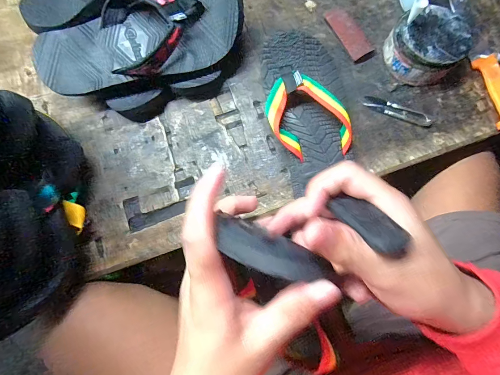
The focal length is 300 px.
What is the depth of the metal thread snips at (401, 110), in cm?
43.8
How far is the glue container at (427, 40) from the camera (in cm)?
43.1
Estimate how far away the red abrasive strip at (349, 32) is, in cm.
46.1
